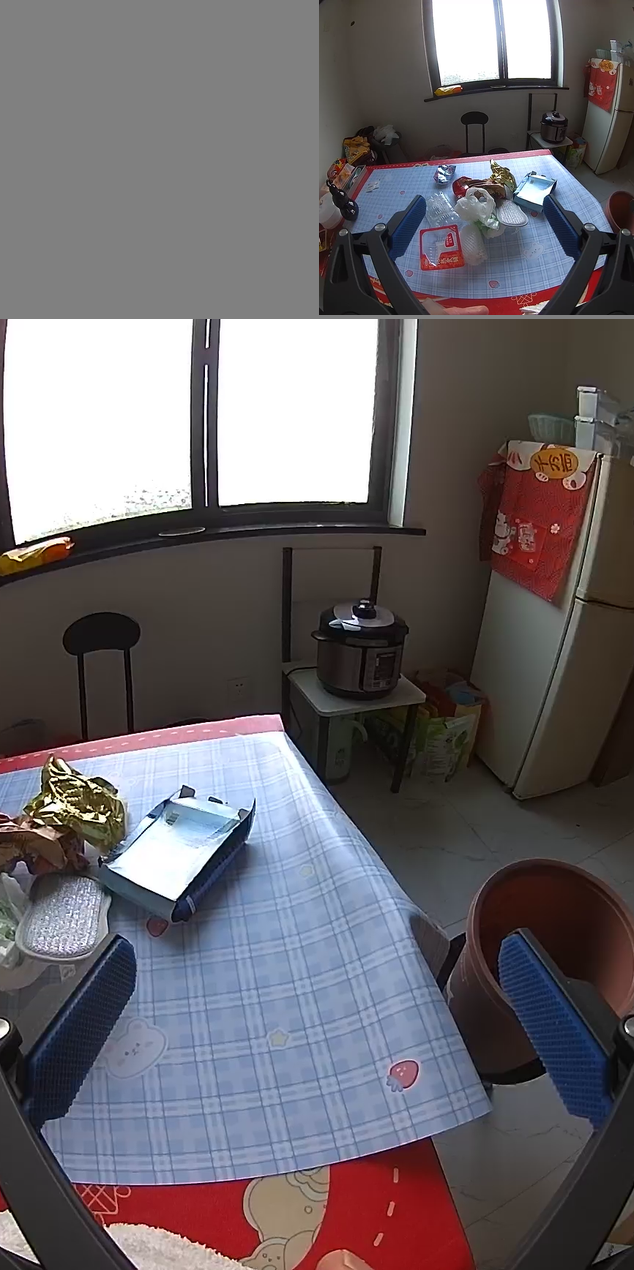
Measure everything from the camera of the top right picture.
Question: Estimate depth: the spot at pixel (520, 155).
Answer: 746 millimeters

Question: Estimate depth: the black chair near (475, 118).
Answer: 1273 millimeters

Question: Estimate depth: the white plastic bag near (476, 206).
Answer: 395 millimeters

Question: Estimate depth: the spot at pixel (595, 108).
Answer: 1235 millimeters

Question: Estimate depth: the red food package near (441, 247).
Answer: 364 millimeters

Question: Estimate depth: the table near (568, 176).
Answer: 549 millimeters

